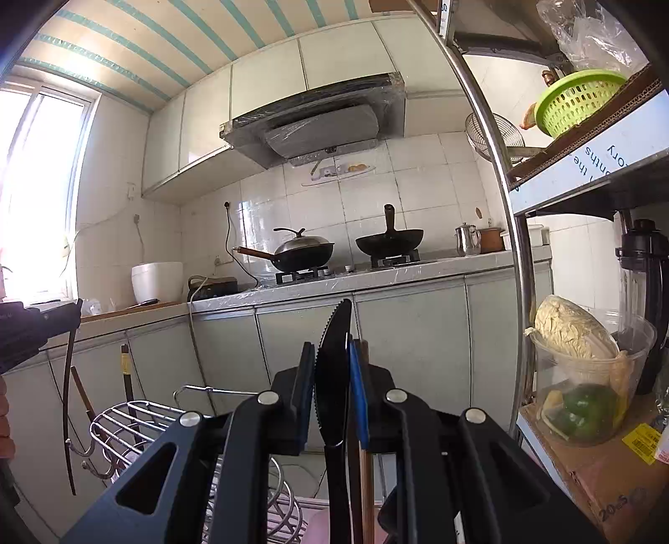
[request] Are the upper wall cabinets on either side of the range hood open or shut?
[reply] Shut
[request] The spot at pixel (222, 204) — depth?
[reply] 1.63 metres.
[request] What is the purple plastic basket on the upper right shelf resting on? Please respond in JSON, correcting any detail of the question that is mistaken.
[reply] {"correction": "The basket is green, not purple.", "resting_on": "the upper shelf of the rack"}
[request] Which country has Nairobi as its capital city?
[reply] Nairobi is the capital city of Kenya.
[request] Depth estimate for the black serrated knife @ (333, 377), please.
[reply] 0.11 metres.
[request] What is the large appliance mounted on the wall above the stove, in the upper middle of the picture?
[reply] A range hood
